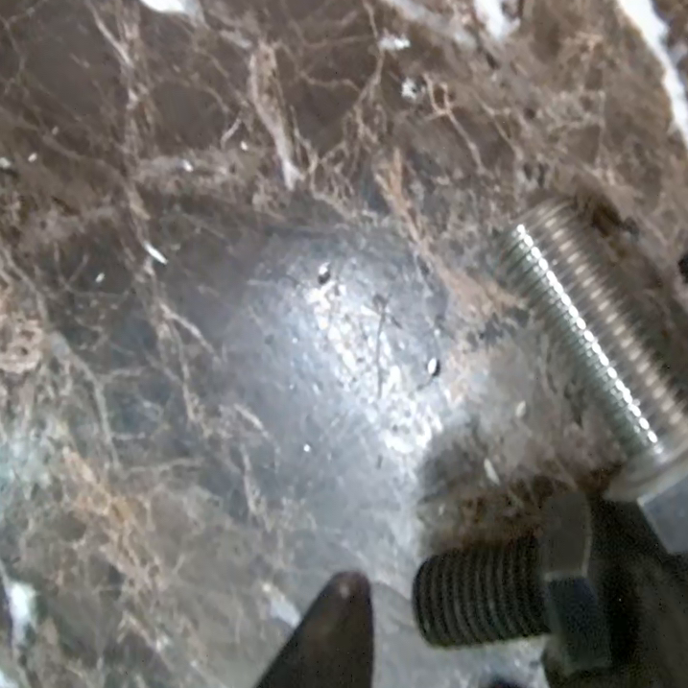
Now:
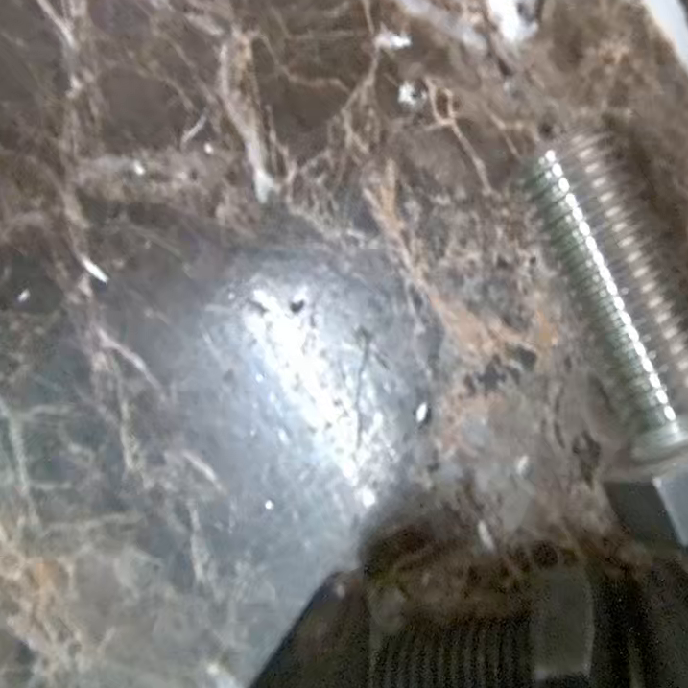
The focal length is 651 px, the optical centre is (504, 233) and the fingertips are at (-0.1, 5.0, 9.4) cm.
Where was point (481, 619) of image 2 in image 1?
[489, 543]
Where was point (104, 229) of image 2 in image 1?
[161, 219]
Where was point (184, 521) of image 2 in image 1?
[238, 463]
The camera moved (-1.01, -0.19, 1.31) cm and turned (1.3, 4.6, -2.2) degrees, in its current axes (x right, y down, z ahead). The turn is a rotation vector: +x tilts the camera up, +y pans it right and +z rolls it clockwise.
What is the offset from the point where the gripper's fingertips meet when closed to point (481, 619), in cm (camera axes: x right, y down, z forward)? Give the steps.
Match in image 1: (489, 543)
Lens distortion: small
Without the rotation = (489, 543) rotated by (-1.3, -4.6, 2.2) degrees = (424, 561)
Parallax in y = 561 - 619 = -58 px
Pixels from centre = 561 - 233 = 328 px
Depth = (focal length * move down - pixels from centre * move ahead) / parallax = (651 * (-0.19) - 328 * 1.31) / (-58) = (-123.69 - 429.68) / (-58) = -553.37 / (-58) = 9.5 cm
Right of the camera: about -0.3 cm
Down from the camera: about 5.3 cm
Offset = (right, down, depth) - fingertips = (-0.3, 5.3, 9.5) - (-0.1, 5.0, 9.4) = (-0.2, 0.3, 0.1) cm
If I closed now, would that point be between the fingertips? yes
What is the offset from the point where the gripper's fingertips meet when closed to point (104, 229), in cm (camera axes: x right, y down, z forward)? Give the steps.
Match in image 1: (161, 219)
Lens distortion: small
Without the rotation = (161, 219) rotated by (-1.3, -4.6, 2.2) degrees = (92, 219)
Parallax in x = 92 - 104 = -12 px
Pixels from centre = 92 - 504 = -412 px
Depth = (focal length * move right - pixels from centre * move ahead) / parallax = (651 * (-1.01) - (-412) * 1.31) / (-12) = (-657.51 - (-539.72)) / (-12) = -117.79 / (-12) = 9.8 cm
Right of the camera = (x - centre x) * depth / focal length = (104 - 504) * 9.8 / 651 = -6.0 cm
Down from the camera = (y - centre y) * depth / focal length = (229 - 233) * 9.8 / 651 = -0.1 cm
Offset = (right, down, depth) - fingertips = (-6.0, -0.1, 9.8) - (-0.1, 5.0, 9.4) = (-5.9, -5.1, 0.4) cm
If I closed now, would that point be between the fingertips? no
